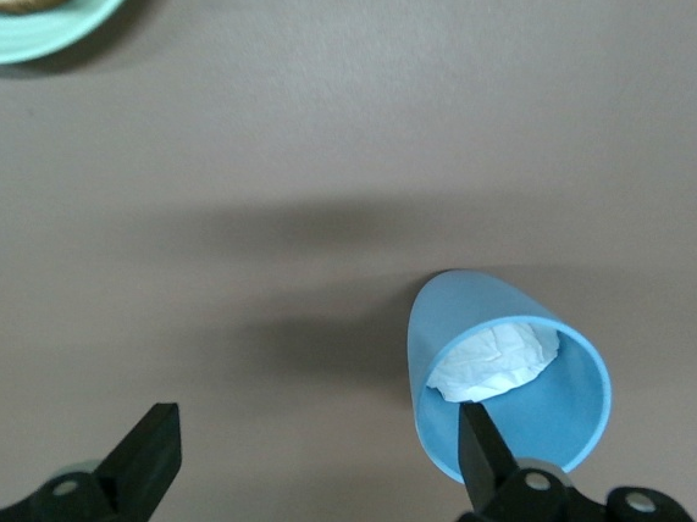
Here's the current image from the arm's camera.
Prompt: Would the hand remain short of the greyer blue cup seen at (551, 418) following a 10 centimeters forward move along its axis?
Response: no

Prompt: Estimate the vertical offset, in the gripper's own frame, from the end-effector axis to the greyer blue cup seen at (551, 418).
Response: 2.7 centimeters down

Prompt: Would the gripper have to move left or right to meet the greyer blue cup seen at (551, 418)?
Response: right

